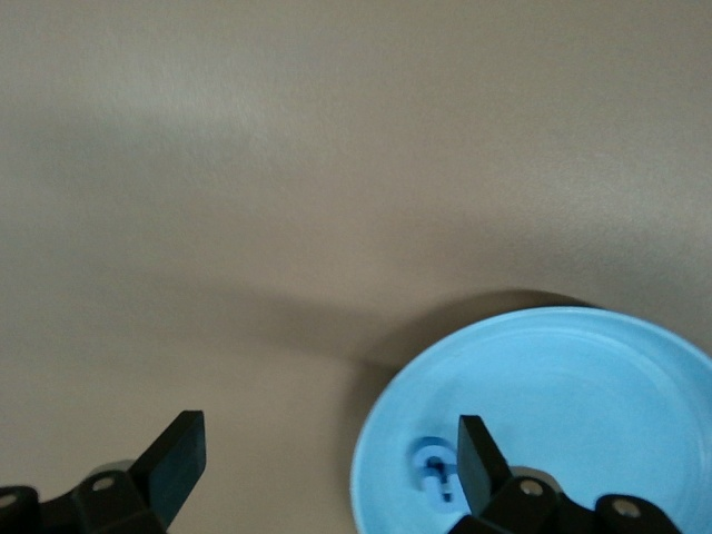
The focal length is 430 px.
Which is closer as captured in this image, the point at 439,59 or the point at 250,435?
the point at 439,59

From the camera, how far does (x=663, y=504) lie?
23.8cm

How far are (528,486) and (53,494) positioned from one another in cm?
31.8

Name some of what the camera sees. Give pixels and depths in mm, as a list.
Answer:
- blue plate (579, 389): 231 mm

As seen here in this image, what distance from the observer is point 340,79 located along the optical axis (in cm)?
21.2

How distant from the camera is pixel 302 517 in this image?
0.272 metres

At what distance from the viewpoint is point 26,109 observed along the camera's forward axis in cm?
22.9

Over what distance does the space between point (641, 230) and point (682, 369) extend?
2.84 inches

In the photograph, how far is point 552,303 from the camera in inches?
8.97

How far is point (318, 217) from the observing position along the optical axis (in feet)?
0.750

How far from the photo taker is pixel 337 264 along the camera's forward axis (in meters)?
0.233

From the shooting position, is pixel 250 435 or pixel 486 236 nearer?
pixel 486 236

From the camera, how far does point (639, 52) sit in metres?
0.199

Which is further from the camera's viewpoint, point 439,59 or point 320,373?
point 320,373

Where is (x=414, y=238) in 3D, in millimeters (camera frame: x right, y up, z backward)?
(29, 17, -227)

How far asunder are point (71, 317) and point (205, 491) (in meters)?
0.136

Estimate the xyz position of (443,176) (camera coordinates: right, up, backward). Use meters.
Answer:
(0.042, 0.048, -0.219)

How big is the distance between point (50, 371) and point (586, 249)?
0.319 m
